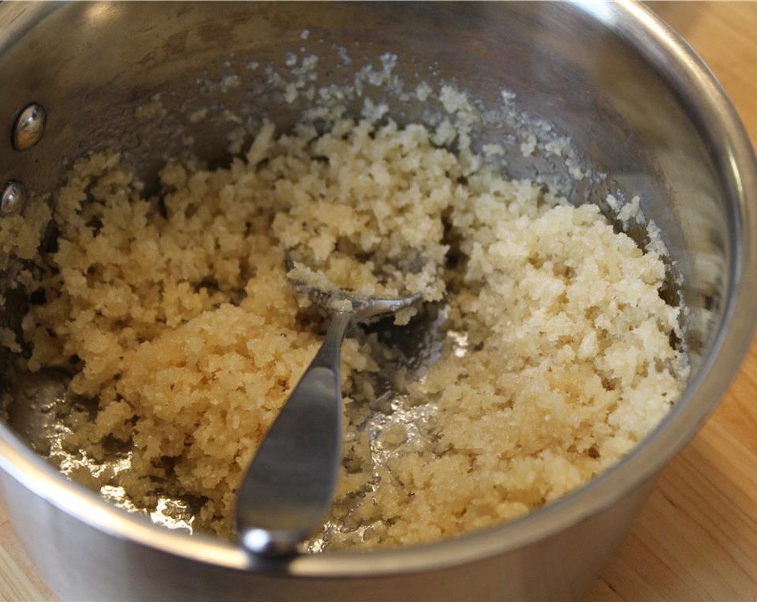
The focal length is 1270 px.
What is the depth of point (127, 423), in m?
0.35
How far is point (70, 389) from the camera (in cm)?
35.5
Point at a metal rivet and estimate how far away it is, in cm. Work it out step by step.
Location: (29, 126)
Edges: (19, 150), (38, 105)
Size in the image = √((38 - 19)² + (150 - 105)²) = 49 px
Real size ≈ 1.3 cm
Depth = focal length × real size / size in the image = 1270 × 1.3 / 49 = 33.7 cm
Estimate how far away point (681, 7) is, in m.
0.43
